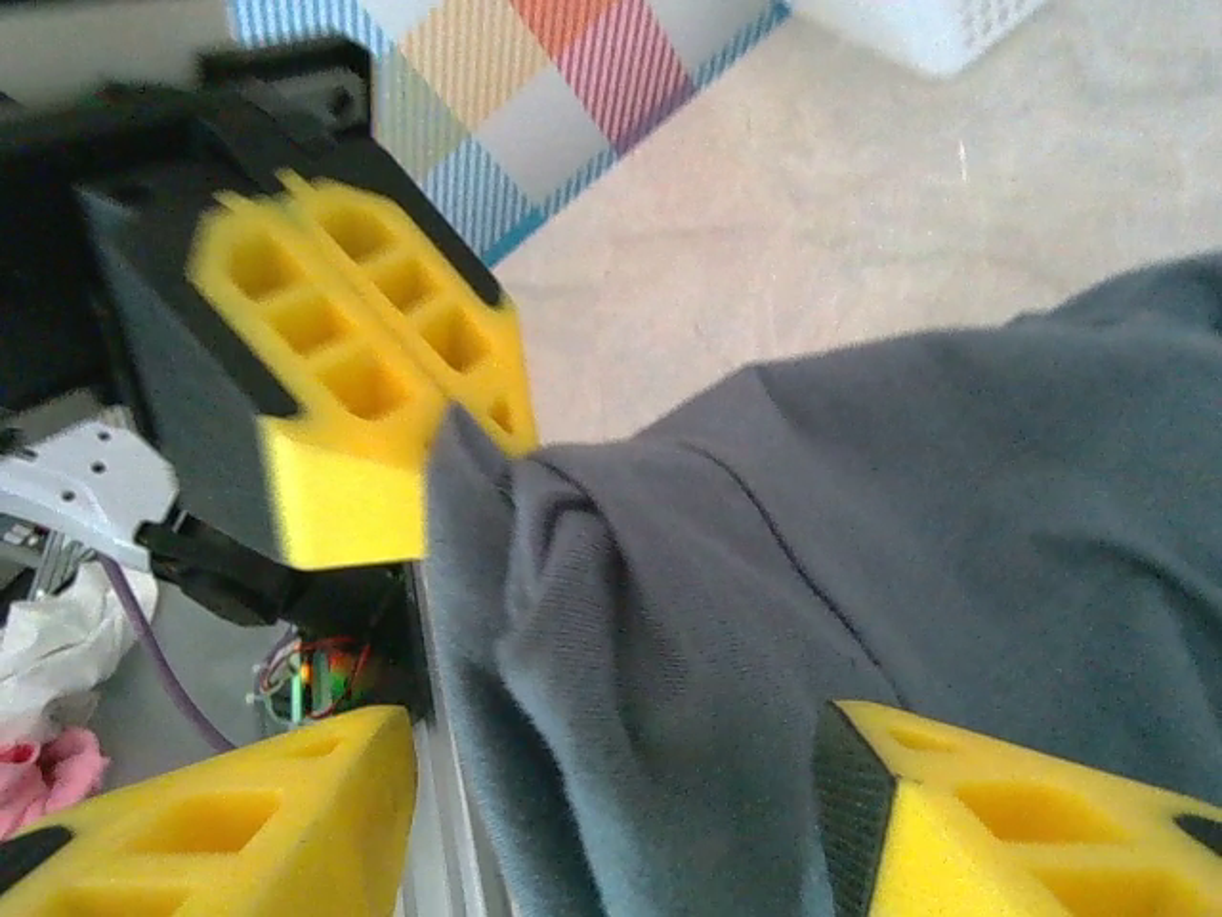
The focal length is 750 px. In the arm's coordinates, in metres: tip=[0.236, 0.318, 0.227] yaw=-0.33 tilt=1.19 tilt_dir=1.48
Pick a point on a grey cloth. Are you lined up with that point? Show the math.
Grey cloth: pixel (764, 631)
Spot straight below the gripper: (651, 763)
Offset right in the picture: about 0.012 m
Offset up in the picture: about 0.022 m
Picture right, in the arm's axes = (cos(yaw), sin(yaw)) = (cos(-0.33), sin(-0.33)) = (0.946, -0.324)
Picture up, in the arm's axes = (-sin(yaw), cos(yaw)) = (0.324, 0.946)
Move = offset right * picture right + offset up * picture up = 0.012 * (0.946, -0.324) + 0.022 * (0.324, 0.946) = (0.018, 0.017) m
Goal = tip + move = (0.236, 0.318) + (0.018, 0.017) = (0.254, 0.335) m
Distance to move = sqrt(0.018^2 + 0.017^2) = 0.025 m
Lined up (within 0.02 m)? 0.025 >= 0.02, so no
